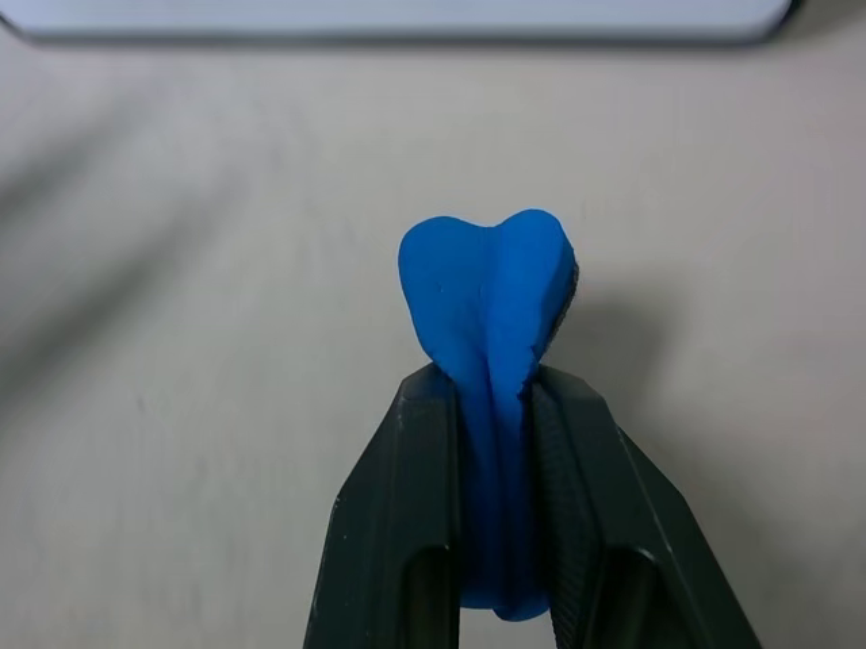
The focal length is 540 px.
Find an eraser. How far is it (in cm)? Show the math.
Position in the image: (490, 304)
Edges: (484, 226), (514, 620)
Apparent size = √((514 - 484)² + (620 - 226)²) = 395 px
True size ≈ 6.6 cm
Distance from the camera = focal length × true size / apparent size = 540 × 6.6 / 395 = 9.0 cm
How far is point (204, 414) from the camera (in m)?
0.141
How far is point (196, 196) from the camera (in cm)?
17.9
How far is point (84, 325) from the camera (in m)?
0.163
